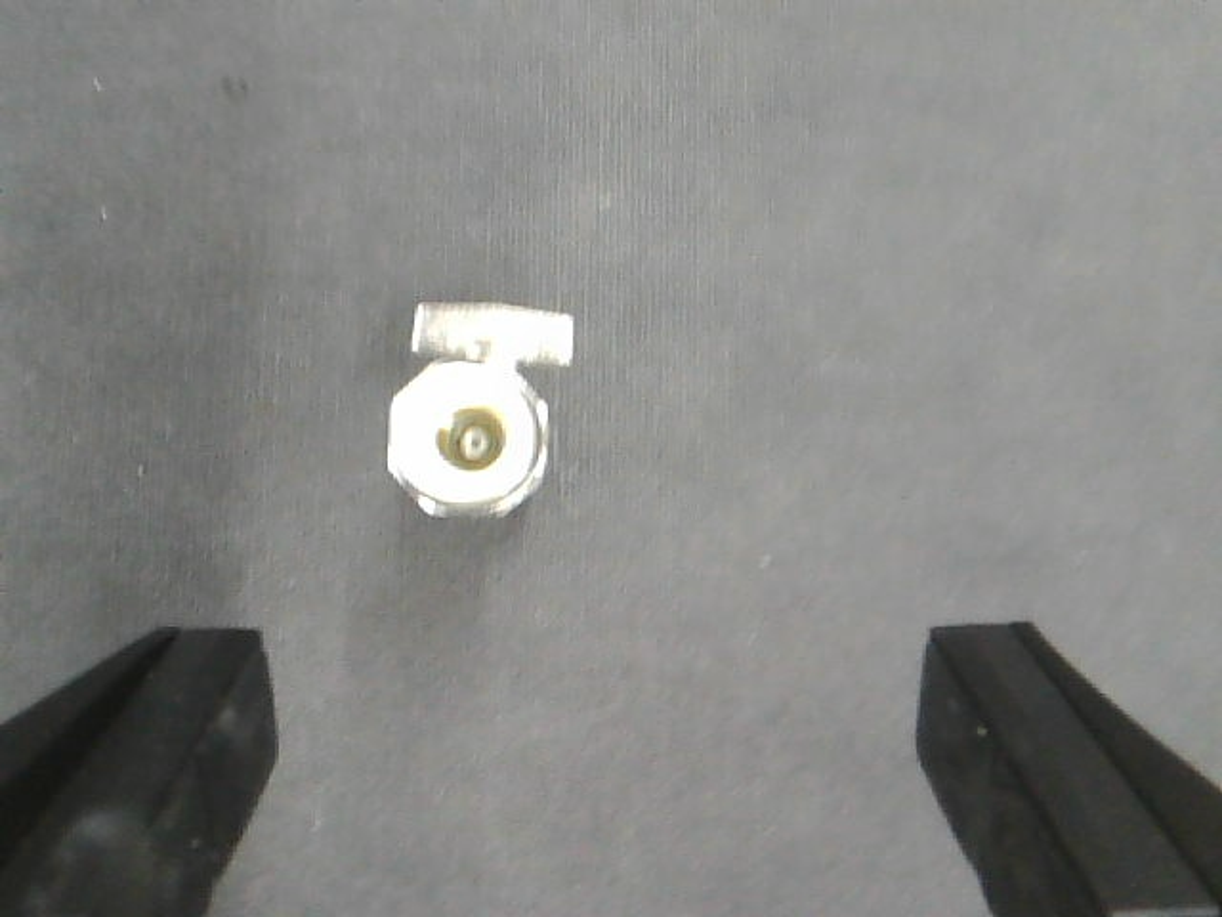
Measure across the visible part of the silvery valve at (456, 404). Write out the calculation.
Actual span ≈ 3.9 cm
Edges: (400, 391), (547, 426)
Span in the image = √((547 − 400)² + (426 − 391)²) = 151 px
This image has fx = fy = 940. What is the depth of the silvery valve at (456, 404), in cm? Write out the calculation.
Distance from the camera = focal length × actual span / span in the image = 940 × 3.9 / 151 = 24.3 cm
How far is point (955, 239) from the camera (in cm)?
33.5
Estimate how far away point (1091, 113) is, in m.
0.34
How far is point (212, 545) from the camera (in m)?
0.31
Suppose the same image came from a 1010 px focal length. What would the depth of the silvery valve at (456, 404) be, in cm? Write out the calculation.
Distance from the camera = focal length × actual span / span in the image = 1010 × 3.9 / 151 = 26.1 cm
